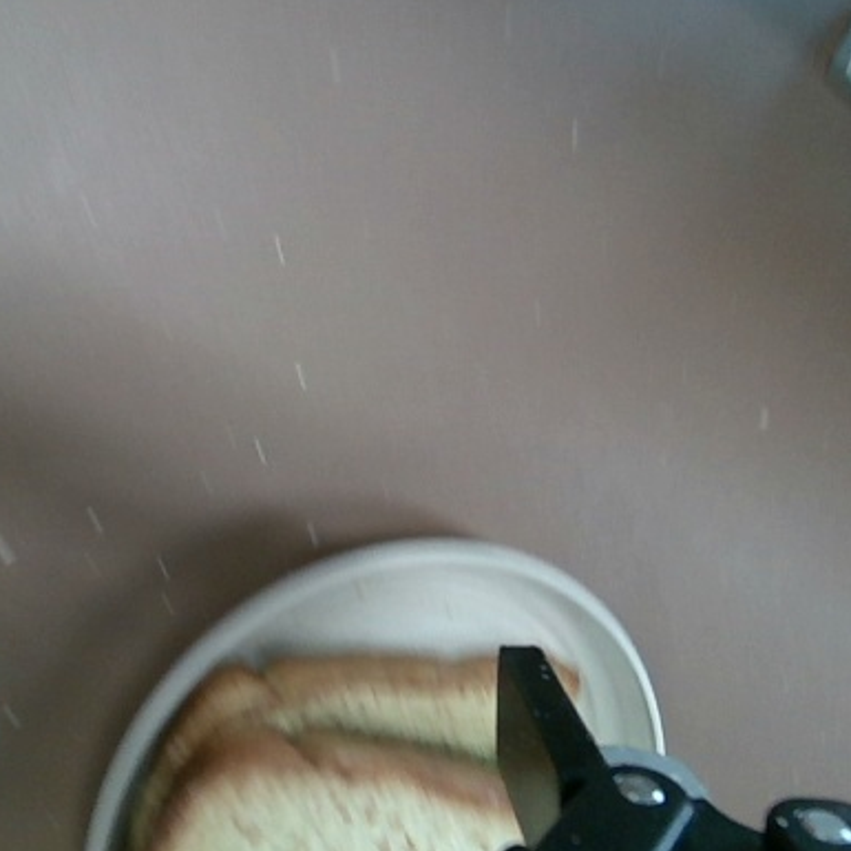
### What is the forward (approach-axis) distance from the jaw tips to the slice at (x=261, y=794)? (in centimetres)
9.3

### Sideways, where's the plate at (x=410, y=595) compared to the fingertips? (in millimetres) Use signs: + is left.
-47

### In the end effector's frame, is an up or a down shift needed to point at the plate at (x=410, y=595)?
down

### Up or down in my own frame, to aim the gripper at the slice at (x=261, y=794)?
down

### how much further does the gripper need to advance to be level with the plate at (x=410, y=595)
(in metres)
0.123

